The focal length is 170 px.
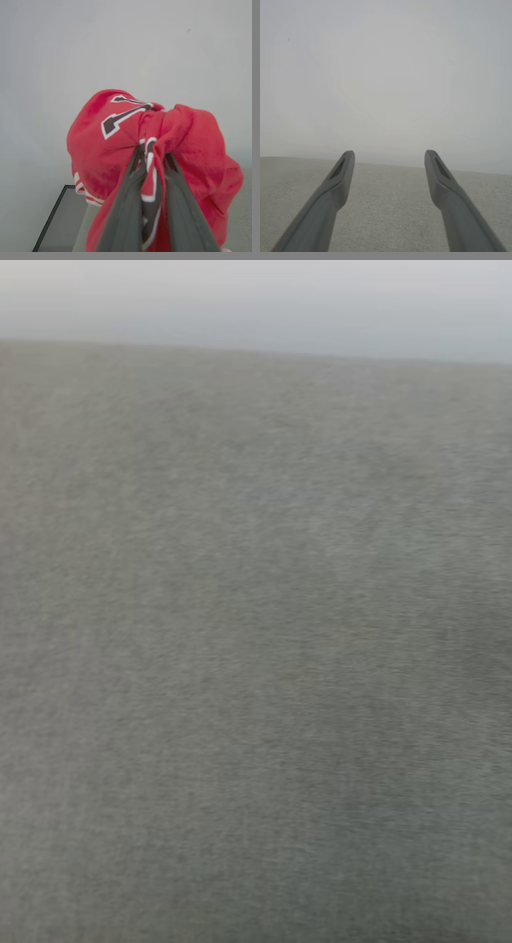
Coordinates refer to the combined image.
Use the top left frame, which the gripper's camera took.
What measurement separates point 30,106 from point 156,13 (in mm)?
459

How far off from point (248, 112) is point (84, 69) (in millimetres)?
461

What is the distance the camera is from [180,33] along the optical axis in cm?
34.8

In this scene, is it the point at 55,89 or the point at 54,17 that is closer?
the point at 54,17

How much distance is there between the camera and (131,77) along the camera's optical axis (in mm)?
438

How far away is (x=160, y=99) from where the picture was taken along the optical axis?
1.519 ft

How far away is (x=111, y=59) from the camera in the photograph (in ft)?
1.374

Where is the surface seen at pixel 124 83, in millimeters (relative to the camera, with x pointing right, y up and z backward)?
(-3, 111, -454)

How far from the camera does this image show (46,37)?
420 millimetres

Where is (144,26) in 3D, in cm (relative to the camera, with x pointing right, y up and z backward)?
(3.8, 21.3, -35.7)

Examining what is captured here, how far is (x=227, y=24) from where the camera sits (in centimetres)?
31.8

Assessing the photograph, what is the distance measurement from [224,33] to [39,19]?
404 mm

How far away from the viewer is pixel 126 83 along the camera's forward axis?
1.487 feet

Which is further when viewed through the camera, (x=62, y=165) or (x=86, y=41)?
(x=62, y=165)

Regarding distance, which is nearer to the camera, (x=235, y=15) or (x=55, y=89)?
(x=235, y=15)

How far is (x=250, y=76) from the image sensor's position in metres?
0.372

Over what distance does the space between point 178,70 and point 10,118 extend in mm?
555
